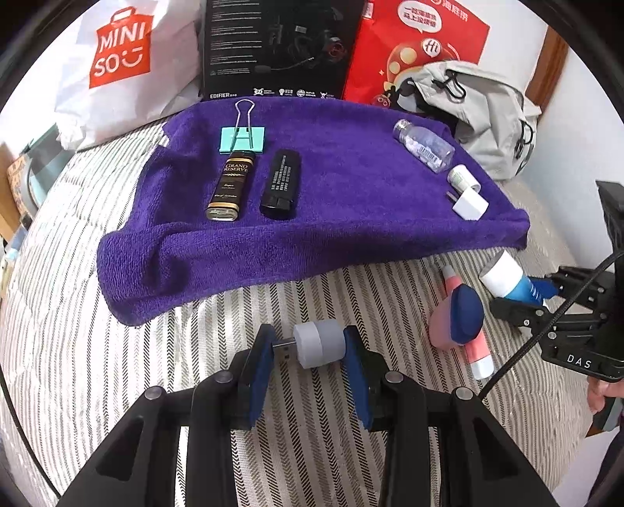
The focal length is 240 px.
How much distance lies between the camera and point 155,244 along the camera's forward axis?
0.323ft

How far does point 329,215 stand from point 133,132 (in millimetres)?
311

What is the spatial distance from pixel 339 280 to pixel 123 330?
142 mm

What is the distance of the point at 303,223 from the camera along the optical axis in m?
0.120

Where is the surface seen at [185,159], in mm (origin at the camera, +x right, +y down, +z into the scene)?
(-91, -83, 147)

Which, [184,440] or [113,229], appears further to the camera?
[113,229]

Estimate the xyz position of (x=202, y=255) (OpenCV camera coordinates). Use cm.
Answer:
(-5.3, -0.8, 11.2)

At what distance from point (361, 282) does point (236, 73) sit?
1.071 feet

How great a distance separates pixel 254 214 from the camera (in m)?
0.164

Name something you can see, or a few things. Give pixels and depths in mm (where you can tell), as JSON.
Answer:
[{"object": "grey USB plug", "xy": [318, 343], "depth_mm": 107}, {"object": "striped bed", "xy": [97, 344]}, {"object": "purple towel", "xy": [332, 218]}]

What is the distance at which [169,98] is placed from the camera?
217 millimetres

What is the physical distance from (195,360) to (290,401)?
0.054 m

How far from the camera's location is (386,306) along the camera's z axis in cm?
14.5

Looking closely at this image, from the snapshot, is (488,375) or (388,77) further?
(388,77)

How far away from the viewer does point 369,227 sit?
12.7cm

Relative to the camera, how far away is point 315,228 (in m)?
0.121

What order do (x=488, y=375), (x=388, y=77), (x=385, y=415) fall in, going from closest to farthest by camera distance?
1. (x=385, y=415)
2. (x=488, y=375)
3. (x=388, y=77)

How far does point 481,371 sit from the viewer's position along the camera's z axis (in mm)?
118
